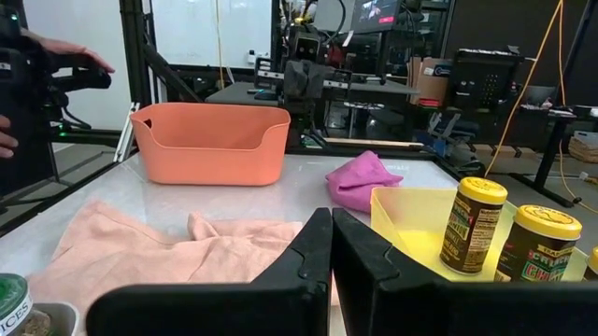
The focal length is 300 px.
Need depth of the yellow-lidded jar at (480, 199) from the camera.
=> It's 327 mm away.
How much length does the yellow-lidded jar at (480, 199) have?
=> It comes to about 115 mm.
